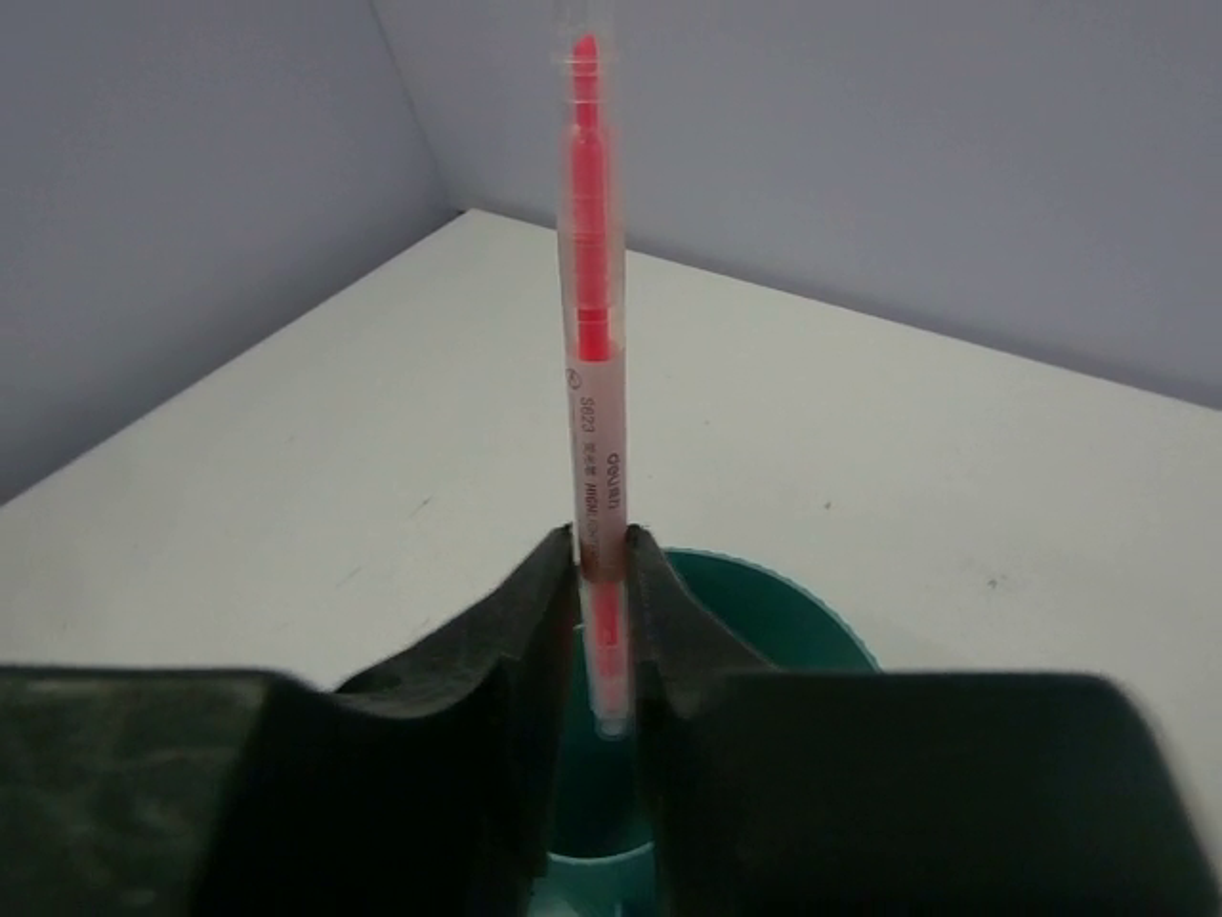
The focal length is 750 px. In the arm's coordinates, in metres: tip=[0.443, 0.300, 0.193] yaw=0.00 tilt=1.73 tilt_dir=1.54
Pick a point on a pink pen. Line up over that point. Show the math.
Pink pen: pixel (596, 316)
Going straight down, the gripper lands at: (723, 876)
Offset right in the picture: about 0.013 m, ignoring height (the point only appears left of the landing spot because of the viewpoint)
Offset up in the picture: about 0.001 m
Picture right, in the arm's axes = (cos(yaw), sin(yaw)) = (cos(0.00), sin(0.00)) = (1.000, 0.000)
Picture up, in the arm's axes = (-sin(yaw), cos(yaw)) = (0.000, 1.000)
Move = offset right * picture right + offset up * picture up = 0.013 * (1.000, 0.000) + 0.001 * (0.000, 1.000) = (0.013, 0.001) m
New position = tip + move = (0.443, 0.300) + (0.013, 0.001) = (0.456, 0.301) m
Distance to move = sqrt(0.013^2 + 0.001^2) = 0.013 m
Already lined up (within 0.02 m)? 0.013 < 0.02, so yes
